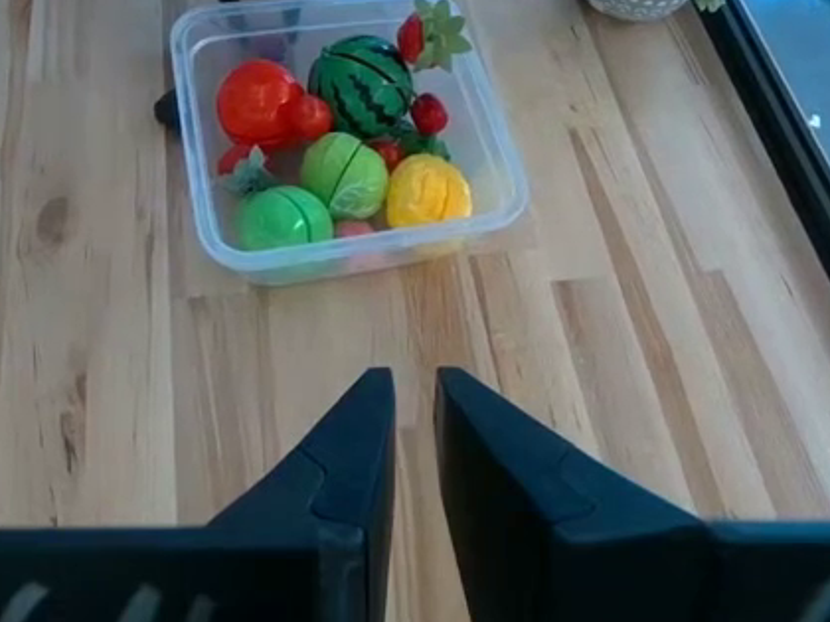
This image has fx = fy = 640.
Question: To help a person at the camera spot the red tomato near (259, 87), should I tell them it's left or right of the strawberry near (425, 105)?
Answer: left

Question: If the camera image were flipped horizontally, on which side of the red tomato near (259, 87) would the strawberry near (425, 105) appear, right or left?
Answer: left

